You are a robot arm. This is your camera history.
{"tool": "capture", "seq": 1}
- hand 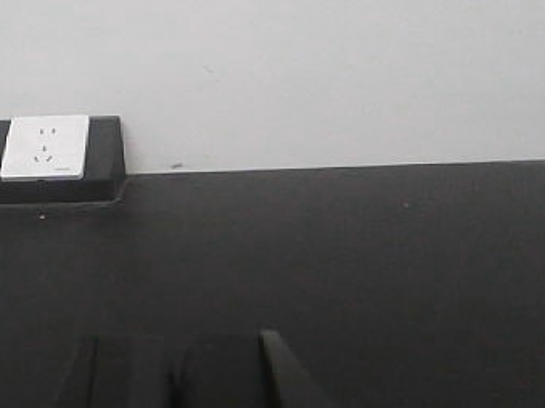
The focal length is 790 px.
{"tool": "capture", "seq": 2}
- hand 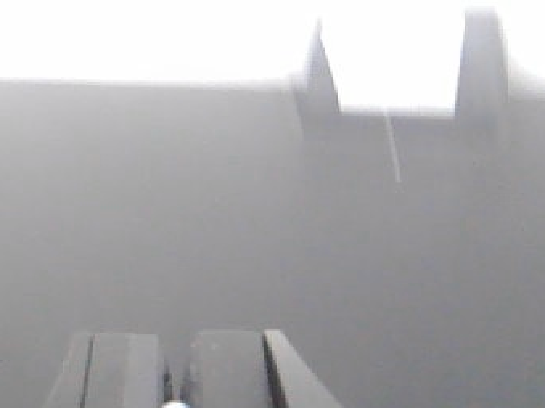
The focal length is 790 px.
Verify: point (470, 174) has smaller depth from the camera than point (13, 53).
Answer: Yes
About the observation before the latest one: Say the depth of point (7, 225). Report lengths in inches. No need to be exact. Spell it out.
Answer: Twenty-nine inches
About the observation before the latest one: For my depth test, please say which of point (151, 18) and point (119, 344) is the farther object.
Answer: Point (151, 18)
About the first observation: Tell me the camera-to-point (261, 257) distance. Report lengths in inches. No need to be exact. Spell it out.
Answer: Twenty-six inches
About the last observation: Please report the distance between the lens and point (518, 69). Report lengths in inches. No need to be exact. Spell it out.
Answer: Twenty-five inches
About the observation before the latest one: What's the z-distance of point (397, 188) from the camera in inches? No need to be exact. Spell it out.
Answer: Thirty-two inches
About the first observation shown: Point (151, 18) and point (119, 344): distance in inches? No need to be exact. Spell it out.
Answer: Twenty-nine inches
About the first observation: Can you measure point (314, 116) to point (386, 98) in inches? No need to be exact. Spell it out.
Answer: Three inches
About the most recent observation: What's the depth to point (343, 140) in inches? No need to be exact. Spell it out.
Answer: Twenty-four inches
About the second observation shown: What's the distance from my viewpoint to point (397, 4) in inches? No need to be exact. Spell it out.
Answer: Twenty-five inches
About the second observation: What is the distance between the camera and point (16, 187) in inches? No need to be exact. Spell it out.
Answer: Twenty-three inches
